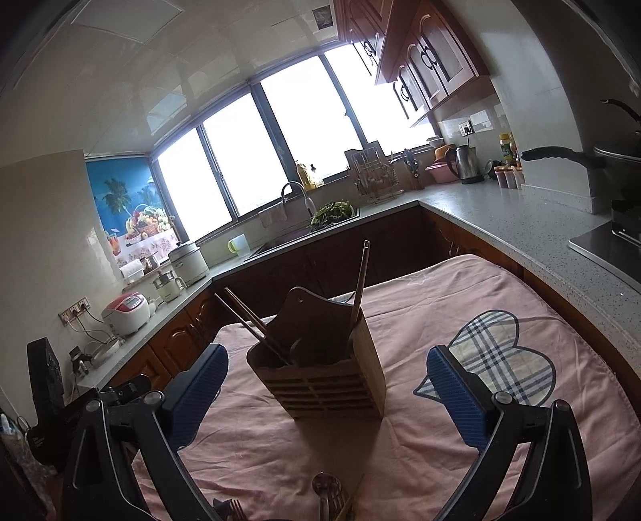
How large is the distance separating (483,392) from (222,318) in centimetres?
173.2

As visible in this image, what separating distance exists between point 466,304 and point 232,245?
1.752m

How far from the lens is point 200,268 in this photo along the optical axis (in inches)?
67.56

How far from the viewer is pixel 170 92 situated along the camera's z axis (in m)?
1.227

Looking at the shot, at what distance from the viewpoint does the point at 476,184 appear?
3.551ft

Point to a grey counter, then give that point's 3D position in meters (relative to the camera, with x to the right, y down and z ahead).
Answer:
(517,225), at (0.493, -0.129, 0.485)

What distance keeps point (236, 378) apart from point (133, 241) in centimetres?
196.3

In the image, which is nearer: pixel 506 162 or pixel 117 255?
pixel 506 162

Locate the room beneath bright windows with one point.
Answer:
(257, 160)

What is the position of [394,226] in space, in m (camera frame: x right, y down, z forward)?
(0.379, -0.271, 1.321)

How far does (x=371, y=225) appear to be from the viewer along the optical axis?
1.339 m

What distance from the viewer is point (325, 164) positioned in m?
1.941

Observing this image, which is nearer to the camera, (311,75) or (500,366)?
(500,366)

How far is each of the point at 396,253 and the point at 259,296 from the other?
0.926 meters

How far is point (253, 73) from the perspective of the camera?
62.45 inches

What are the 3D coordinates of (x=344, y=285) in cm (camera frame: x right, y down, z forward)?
(11.5, 6.6, 150.9)

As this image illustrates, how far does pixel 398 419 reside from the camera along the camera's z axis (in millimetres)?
271

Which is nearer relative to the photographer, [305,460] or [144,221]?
[305,460]

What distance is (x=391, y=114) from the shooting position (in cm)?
170.7
